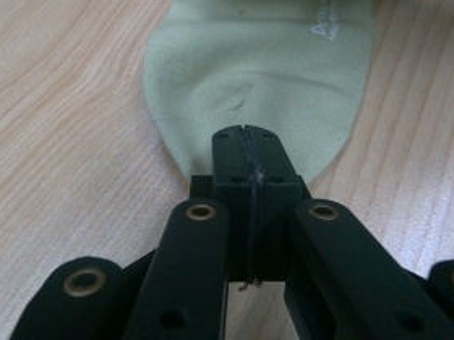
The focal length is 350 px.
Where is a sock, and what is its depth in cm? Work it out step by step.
Position in the image: (263, 55)
Opposite edges: (144, 56), (366, 68)
Span in pixels = sqrt((366 - 144)**2 + (68 - 56)**2) = 222 px
Real span ~ 7.8 cm
Distance from the camera = focal length * real span / span in pixels = 350 * 7.8 / 222 = 12.3 cm
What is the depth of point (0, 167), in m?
0.121
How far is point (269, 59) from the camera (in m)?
0.120
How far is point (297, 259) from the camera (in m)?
0.072
